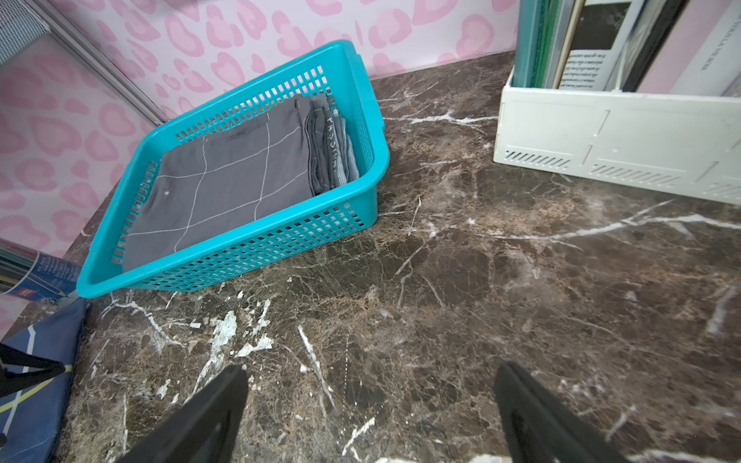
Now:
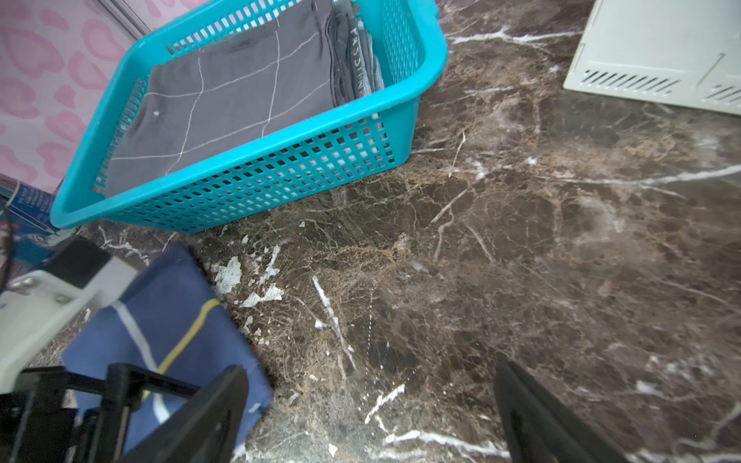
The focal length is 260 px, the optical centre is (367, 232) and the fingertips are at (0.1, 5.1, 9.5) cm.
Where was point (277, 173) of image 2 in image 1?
[267, 241]
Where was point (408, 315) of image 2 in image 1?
[377, 356]
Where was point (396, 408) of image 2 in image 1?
[368, 439]
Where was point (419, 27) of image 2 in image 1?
[370, 135]
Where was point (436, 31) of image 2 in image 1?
[381, 141]
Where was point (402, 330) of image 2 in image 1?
[372, 370]
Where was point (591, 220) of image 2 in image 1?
[516, 269]
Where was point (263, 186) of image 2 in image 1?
[256, 251]
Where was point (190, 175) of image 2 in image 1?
[197, 251]
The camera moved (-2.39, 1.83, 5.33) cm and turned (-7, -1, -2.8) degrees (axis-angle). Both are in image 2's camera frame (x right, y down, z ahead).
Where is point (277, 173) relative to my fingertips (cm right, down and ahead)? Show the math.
Same point in image 1: (267, 241)
Lens distortion: small, but non-square pixels can throw off triangulation
Estimated depth: about 22.8 cm
Right of the camera: about -7.9 cm
Down from the camera: about -4.9 cm
Offset = (right, down, depth) - fingertips = (-7.9, -4.9, 22.8) - (0.1, 5.1, 9.5) = (-8.0, -10.0, 13.3) cm
Would the fingertips close on that exact spot? no
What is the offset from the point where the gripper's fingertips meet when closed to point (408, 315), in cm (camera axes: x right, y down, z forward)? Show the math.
Same point in image 1: (377, 356)
Lens distortion: small
Without the rotation = (377, 356) rotated by (7, 1, 2.8) degrees = (376, 319)
Parallax in x = 376 - 408 = -32 px
Pixels from centre = 376 - 367 = 9 px
Depth = (focal length * move right - pixels from centre * move ahead) / parallax = (260 * (-2.39) - 9 * 5.33) / (-32) = (-621.4 - 47.97) / (-32) = -669.37 / (-32) = 20.9 cm
Right of the camera: about 3.3 cm
Down from the camera: about 6.2 cm
Offset = (right, down, depth) - fingertips = (3.3, 6.2, 20.9) - (0.1, 5.1, 9.5) = (3.2, 1.1, 11.4) cm
Would the fingertips close on that exact spot? no
